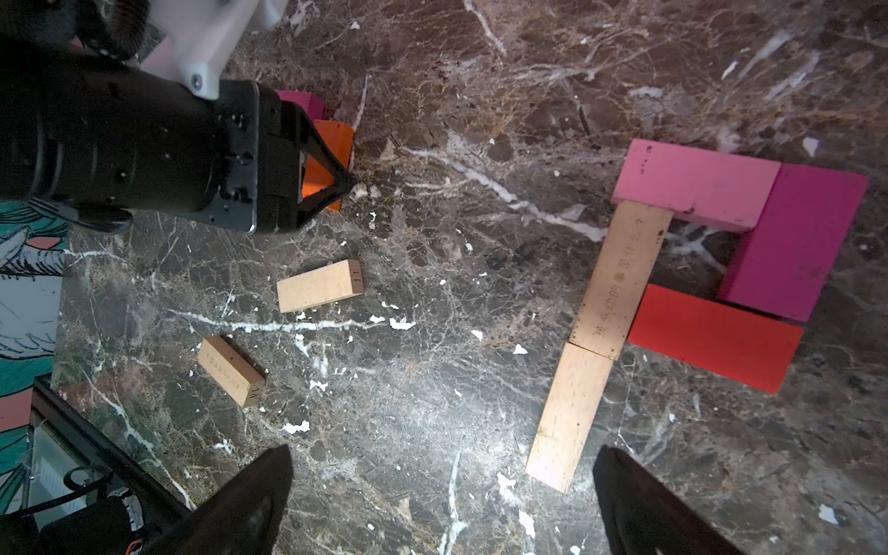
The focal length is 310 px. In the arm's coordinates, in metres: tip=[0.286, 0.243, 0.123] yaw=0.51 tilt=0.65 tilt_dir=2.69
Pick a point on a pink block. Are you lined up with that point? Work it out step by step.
Pink block: pixel (713, 188)
Where the gripper would land if it went straight down: (511, 381)
Error right in the picture ≈ 0.098 m
Error up in the picture ≈ 0.097 m
Picture right, in the arm's axes = (cos(yaw), sin(yaw)) = (cos(0.51), sin(0.51)) = (0.873, 0.488)
Picture up, in the arm's axes = (-sin(yaw), cos(yaw)) = (-0.488, 0.873)
Move = error right · picture right + error up · picture up = 0.098 · (0.873, 0.488) + 0.097 · (-0.488, 0.873) = (0.038, 0.133) m
New position = tip + move = (0.286, 0.243) + (0.038, 0.133) = (0.324, 0.376) m
Length of the move = √(0.038² + 0.133²) = 0.138 m
Lined up (within 0.02 m)? 0.138 ≥ 0.02, so no
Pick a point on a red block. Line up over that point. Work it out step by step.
Red block: pixel (719, 338)
Where the gripper would land if it went straight down: (511, 381)
Error right in the picture ≈ 0.099 m
Error up in the picture ≈ 0.031 m
Picture right, in the arm's axes = (cos(yaw), sin(yaw)) = (cos(0.51), sin(0.51)) = (0.873, 0.488)
Picture up, in the arm's axes = (-sin(yaw), cos(yaw)) = (-0.488, 0.873)
Move = error right · picture right + error up · picture up = 0.099 · (0.873, 0.488) + 0.031 · (-0.488, 0.873) = (0.071, 0.075) m
New position = tip + move = (0.286, 0.243) + (0.071, 0.075) = (0.357, 0.318) m
Length of the move = √(0.071² + 0.075²) = 0.103 m
Lined up before the move (within 0.02 m)? 0.103 ≥ 0.02, so no
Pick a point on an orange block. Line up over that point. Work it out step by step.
Orange block: pixel (337, 135)
Where the gripper would land if it went straight down: (511, 381)
Error right in the picture ≈ -0.127 m
Error up in the picture ≈ 0.164 m
Picture right, in the arm's axes = (cos(yaw), sin(yaw)) = (cos(0.51), sin(0.51)) = (0.873, 0.488)
Picture up, in the arm's axes = (-sin(yaw), cos(yaw)) = (-0.488, 0.873)
Move = error right · picture right + error up · picture up = -0.127 · (0.873, 0.488) + 0.164 · (-0.488, 0.873) = (-0.191, 0.081) m
New position = tip + move = (0.286, 0.243) + (-0.191, 0.081) = (0.095, 0.324) m
Length of the move = √((-0.191)² + 0.081²) = 0.207 m
Lined up before the move (within 0.02 m)? 0.207 ≥ 0.02, so no
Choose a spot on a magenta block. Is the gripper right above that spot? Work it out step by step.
Magenta block: pixel (316, 107)
Where the gripper would land if it went straight down: (511, 381)
Error right in the picture ≈ -0.152 m
Error up in the picture ≈ 0.191 m
Picture right, in the arm's axes = (cos(yaw), sin(yaw)) = (cos(0.51), sin(0.51)) = (0.873, 0.488)
Picture up, in the arm's axes = (-sin(yaw), cos(yaw)) = (-0.488, 0.873)
Move = error right · picture right + error up · picture up = -0.152 · (0.873, 0.488) + 0.191 · (-0.488, 0.873) = (-0.226, 0.093) m
New position = tip + move = (0.286, 0.243) + (-0.226, 0.093) = (0.060, 0.336) m
Length of the move = √((-0.226)² + 0.093²) = 0.244 m
Lined up (within 0.02 m)? 0.244 ≥ 0.02, so no
